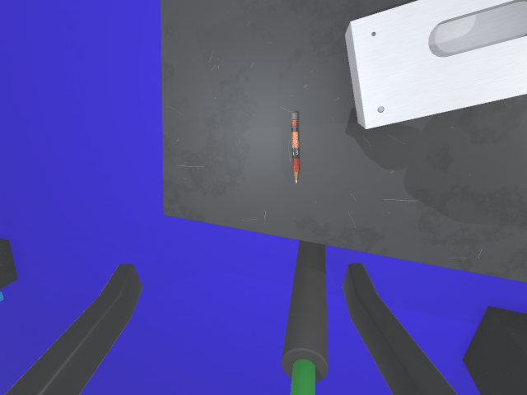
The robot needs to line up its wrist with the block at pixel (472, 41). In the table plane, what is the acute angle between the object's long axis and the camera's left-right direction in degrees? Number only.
14
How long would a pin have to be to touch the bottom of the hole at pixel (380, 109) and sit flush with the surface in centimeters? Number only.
0.5
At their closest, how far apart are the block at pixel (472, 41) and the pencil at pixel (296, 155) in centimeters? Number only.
8.0
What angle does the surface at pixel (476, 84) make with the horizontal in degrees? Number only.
0
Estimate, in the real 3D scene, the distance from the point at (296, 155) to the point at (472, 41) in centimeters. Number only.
24.0
